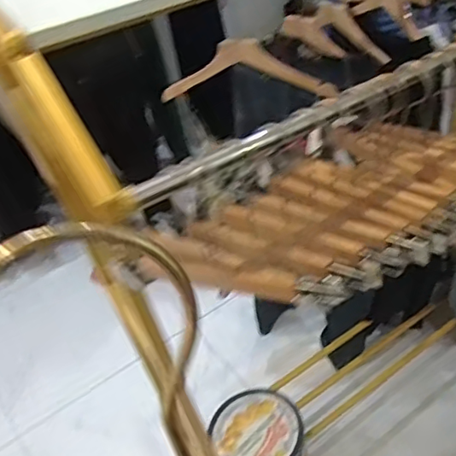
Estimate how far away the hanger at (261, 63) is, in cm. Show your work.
Endpoints: (161, 94), (339, 91)
Actual span ≈ 35.8 cm
Apparent span = √((339 − 161)² + (94 − 91)²) = 178 px
Focal length ≈ 560 px
Depth = focal length × actual span ÷ apparent span = 560 × 35.8 ÷ 178 = 112.6 cm
